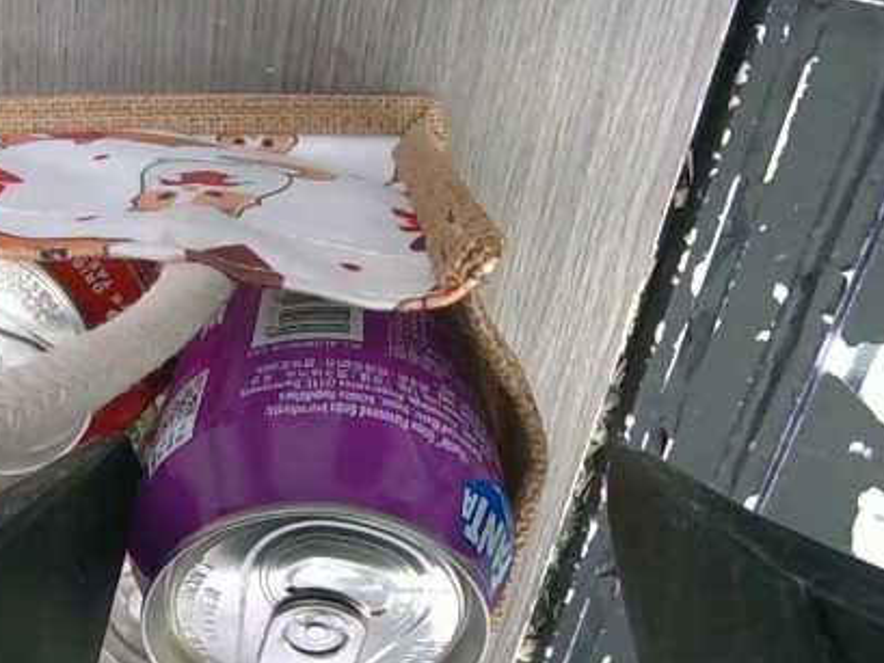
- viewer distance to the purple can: 13 cm
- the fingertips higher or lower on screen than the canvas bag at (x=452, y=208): lower
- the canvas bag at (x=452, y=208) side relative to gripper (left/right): right
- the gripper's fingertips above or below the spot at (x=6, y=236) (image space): below
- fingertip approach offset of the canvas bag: 5 cm
